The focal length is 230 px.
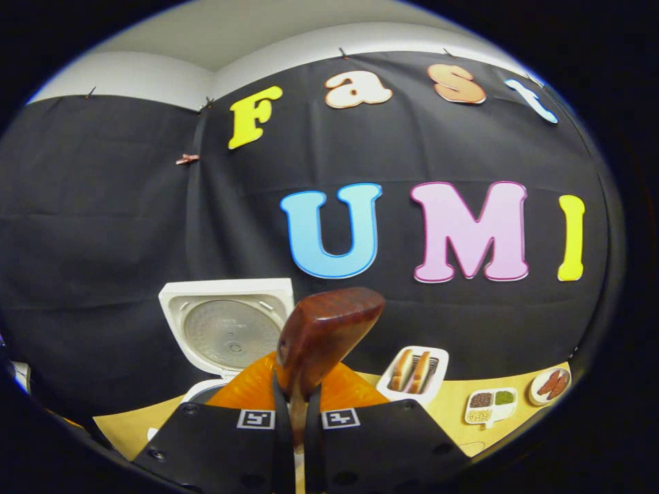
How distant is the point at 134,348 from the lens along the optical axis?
57.3cm

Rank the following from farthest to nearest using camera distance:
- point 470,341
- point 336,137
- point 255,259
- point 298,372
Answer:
point 255,259, point 336,137, point 470,341, point 298,372

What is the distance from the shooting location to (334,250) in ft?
2.255

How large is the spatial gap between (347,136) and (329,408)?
0.745 meters

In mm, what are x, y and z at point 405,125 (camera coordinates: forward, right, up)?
(571, 258, 430)

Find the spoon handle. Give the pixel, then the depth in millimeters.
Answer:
(328,336), 71 millimeters

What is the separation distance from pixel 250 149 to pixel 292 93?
1.090 ft

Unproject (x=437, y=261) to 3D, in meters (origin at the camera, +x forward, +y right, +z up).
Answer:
(0.561, 0.303, -0.042)

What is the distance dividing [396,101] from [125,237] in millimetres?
1234

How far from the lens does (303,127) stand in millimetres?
687

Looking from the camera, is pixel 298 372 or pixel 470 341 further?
pixel 470 341

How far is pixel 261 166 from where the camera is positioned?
0.755m

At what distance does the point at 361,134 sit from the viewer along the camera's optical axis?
0.617 meters

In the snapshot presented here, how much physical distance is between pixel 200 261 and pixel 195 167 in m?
0.524

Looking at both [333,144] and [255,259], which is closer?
[333,144]

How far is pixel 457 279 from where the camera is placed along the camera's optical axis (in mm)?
539

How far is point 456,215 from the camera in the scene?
1.757 ft

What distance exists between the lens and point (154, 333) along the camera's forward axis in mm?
695

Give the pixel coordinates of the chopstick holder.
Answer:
(413, 372)
